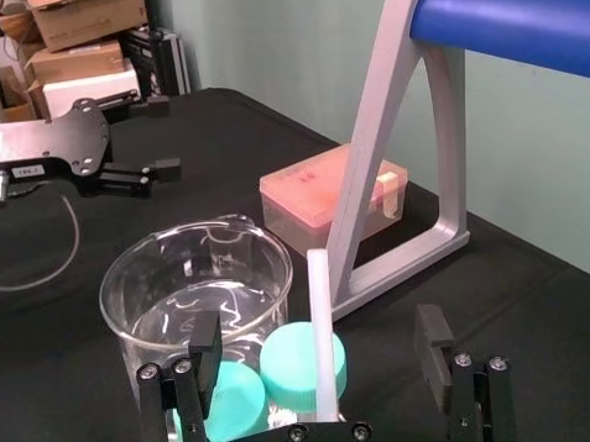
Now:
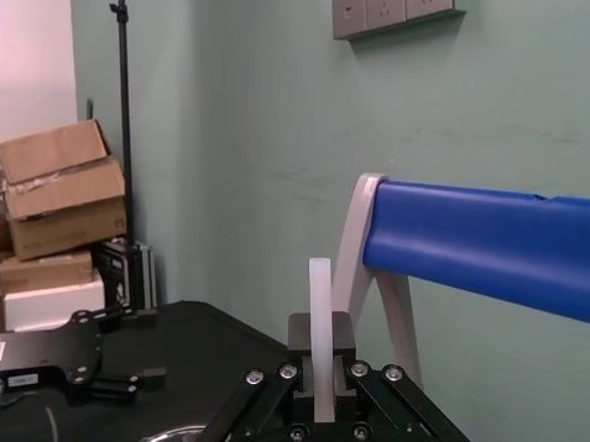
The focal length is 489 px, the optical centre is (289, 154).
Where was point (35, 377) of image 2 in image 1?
[40, 168]
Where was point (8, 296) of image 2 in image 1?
[46, 87]
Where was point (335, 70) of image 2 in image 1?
out of view
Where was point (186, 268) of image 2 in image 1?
[216, 56]
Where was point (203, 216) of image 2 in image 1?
out of view
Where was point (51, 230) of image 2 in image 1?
[75, 19]
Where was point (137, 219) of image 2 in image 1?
[162, 5]
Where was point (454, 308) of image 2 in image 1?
[502, 94]
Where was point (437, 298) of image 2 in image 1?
[484, 83]
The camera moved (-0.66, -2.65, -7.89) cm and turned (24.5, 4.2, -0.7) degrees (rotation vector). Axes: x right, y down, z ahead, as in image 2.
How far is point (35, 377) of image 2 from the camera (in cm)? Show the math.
Match in image 1: (40, 168)
Lens distortion: small
With the camera's turn undone = (40, 168) rotated by (-24.5, -4.2, 0.7) degrees = (-41, 396)
Shift in x = -41 - 35 = -76 px
Pixels from centre = -41 - 289 = -330 px
Depth = (focal length × move right - pixels from centre × move ahead) / shift = (489 × (-0.66) - (-330) × (-7.89)) / (-76) = (-322.74 - 2603.7) / (-76) = -2926.44 / (-76) = 38.5 cm
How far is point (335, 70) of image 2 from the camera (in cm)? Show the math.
Match in image 1: out of view, so can't triangulate
Depth ≈ 97.2 cm
